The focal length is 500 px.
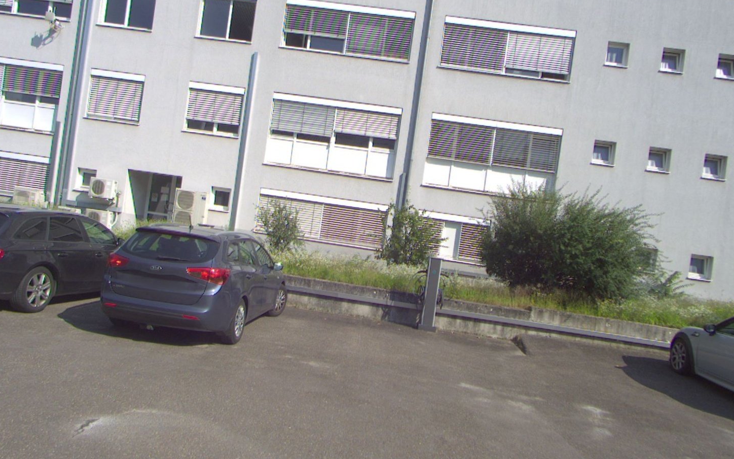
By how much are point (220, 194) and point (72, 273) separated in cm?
942

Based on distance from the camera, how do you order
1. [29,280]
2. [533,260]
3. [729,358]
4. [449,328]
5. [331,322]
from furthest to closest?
[533,260] → [449,328] → [331,322] → [729,358] → [29,280]

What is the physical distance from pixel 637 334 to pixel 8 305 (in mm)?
11586

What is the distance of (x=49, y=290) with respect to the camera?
6.97 meters

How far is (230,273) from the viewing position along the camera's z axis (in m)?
6.37

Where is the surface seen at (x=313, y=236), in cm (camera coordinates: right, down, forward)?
(-180, 21, 1640)

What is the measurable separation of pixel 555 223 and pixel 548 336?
8.48 feet

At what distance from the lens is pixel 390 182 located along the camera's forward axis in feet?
53.8

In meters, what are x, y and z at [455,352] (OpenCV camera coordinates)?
(1.48, 1.99, 8.44)

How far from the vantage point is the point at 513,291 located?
1130 cm

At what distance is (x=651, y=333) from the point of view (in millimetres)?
10785

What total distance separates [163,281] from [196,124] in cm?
1367

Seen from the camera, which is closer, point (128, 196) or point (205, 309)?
point (205, 309)

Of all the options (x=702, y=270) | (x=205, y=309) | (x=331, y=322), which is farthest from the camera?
(x=702, y=270)

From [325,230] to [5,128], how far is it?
1159 centimetres

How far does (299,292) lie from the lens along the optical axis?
10.8 meters

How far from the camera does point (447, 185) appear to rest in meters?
16.6

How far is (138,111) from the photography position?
16.6 m

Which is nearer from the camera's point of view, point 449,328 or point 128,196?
point 449,328

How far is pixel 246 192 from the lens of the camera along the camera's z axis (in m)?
16.4

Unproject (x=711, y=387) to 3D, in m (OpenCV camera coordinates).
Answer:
(5.64, 2.50, 8.48)

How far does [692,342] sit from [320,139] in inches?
569

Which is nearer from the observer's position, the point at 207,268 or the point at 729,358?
the point at 207,268
